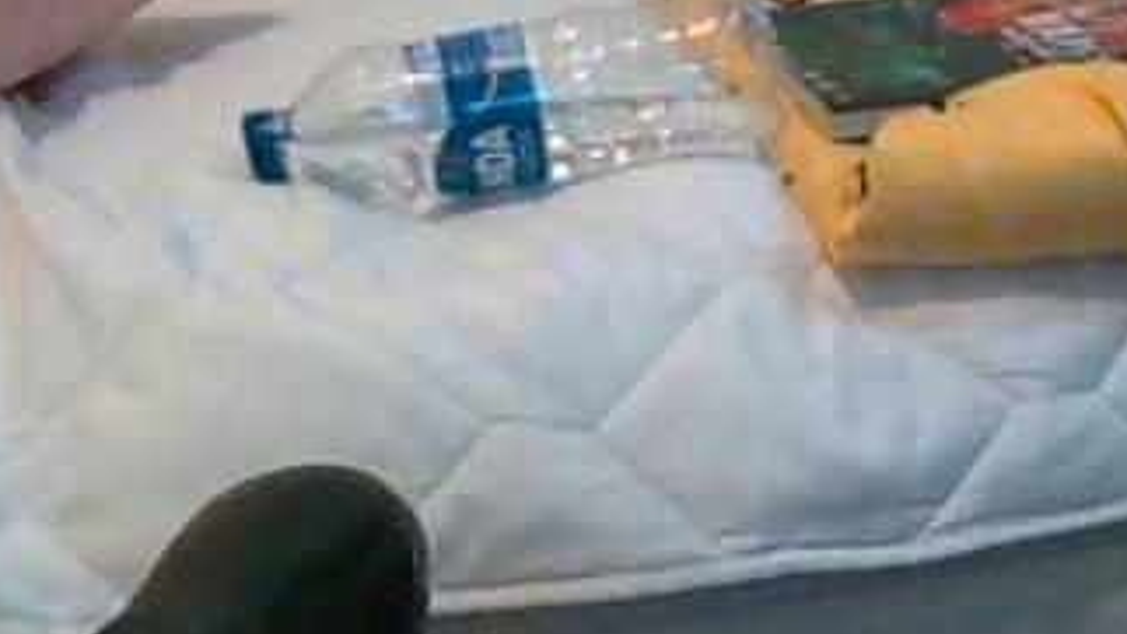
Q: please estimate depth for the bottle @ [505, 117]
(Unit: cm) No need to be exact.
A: 53 centimetres.
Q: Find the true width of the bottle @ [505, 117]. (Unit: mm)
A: 66 millimetres.
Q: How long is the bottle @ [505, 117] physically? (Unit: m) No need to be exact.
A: 0.20 metres.
